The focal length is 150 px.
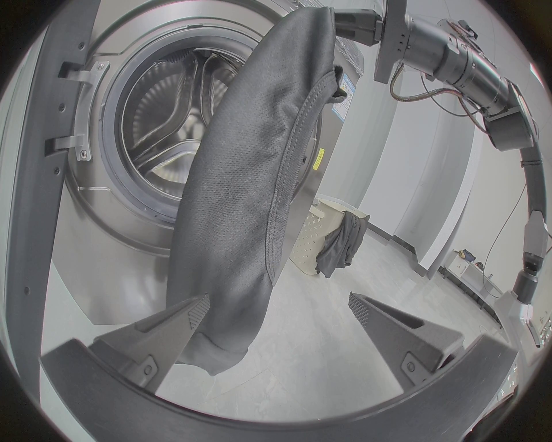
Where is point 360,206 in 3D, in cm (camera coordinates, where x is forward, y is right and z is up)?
(223.3, 137.0, 23.5)

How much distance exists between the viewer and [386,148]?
1.86 meters

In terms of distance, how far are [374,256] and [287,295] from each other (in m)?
1.09

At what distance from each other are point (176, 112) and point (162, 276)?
1.429ft

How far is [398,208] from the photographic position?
6.118ft

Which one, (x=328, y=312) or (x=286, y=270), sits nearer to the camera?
(x=328, y=312)

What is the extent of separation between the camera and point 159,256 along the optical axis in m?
0.22

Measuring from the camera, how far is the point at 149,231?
197 mm

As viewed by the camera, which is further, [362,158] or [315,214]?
[362,158]

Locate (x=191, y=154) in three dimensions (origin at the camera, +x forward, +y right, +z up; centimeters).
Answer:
(42.1, -27.2, 21.5)

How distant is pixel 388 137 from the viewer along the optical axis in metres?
1.81

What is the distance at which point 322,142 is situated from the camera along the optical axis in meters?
0.33

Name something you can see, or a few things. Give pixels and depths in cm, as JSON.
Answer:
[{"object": "dark cloth", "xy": [341, 243], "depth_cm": 56.2}]

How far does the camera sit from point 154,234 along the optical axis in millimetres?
205

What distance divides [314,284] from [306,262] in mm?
113

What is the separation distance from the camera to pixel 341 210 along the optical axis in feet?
3.02

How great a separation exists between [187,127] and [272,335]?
0.68 meters

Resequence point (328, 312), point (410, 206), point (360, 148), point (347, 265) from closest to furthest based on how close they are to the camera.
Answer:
point (328, 312) < point (347, 265) < point (360, 148) < point (410, 206)
